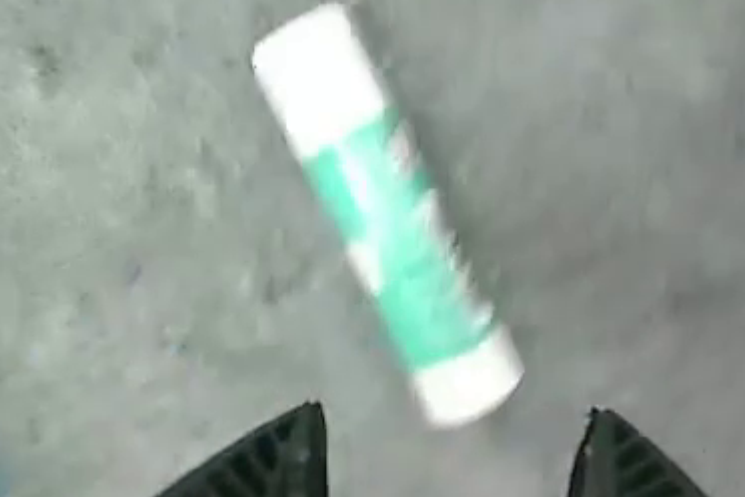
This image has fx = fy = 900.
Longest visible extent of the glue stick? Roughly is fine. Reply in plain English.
Probably 9 centimetres.
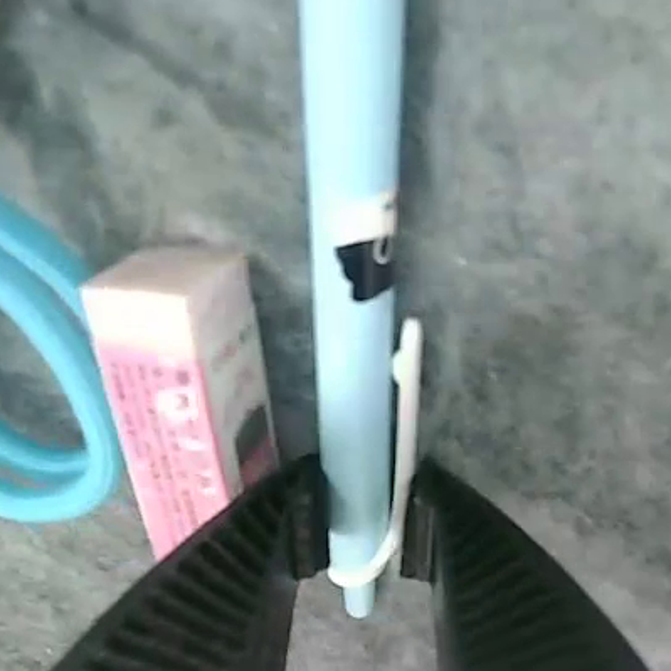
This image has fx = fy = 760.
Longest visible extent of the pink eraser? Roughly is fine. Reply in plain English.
Probably 4 centimetres.
